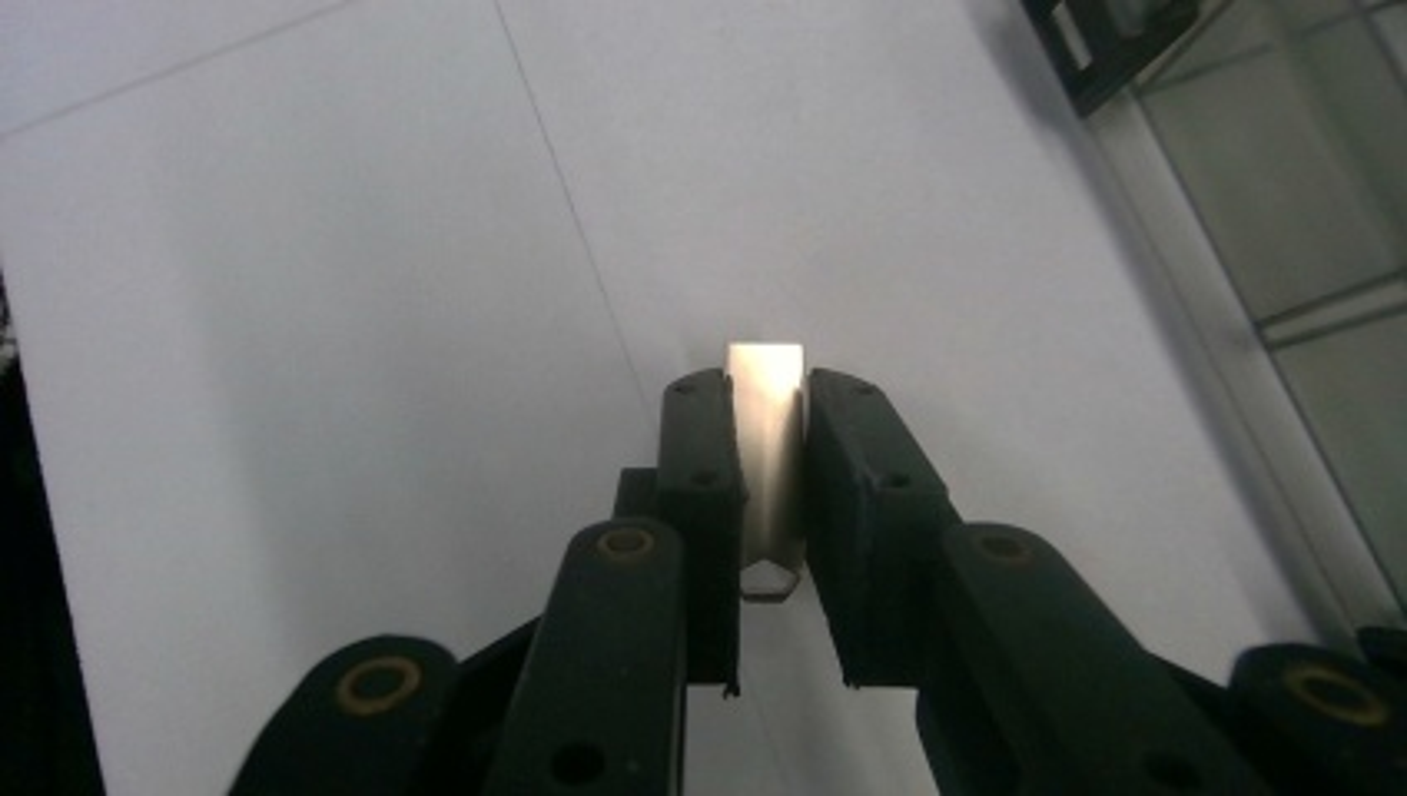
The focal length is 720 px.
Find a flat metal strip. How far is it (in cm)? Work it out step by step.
Position in the image: (764, 449)
Edges: (764, 343), (764, 598)
Span in pixels = 598 - 343 = 255 px
True span ~ 3.3 cm
Depth = focal length * true span / span in pixels = 720 * 3.3 / 255 = 9.3 cm
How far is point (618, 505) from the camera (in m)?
0.086
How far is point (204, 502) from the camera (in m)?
0.129
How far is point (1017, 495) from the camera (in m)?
0.119
